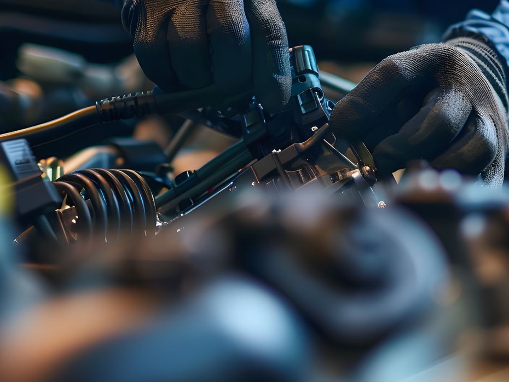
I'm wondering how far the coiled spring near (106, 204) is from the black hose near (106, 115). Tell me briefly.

Roughly 3.6 in in a straight line.

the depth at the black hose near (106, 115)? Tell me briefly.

About 22.0 in from the camera.

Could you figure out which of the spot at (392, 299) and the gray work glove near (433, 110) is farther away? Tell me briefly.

The farther one is the gray work glove near (433, 110).

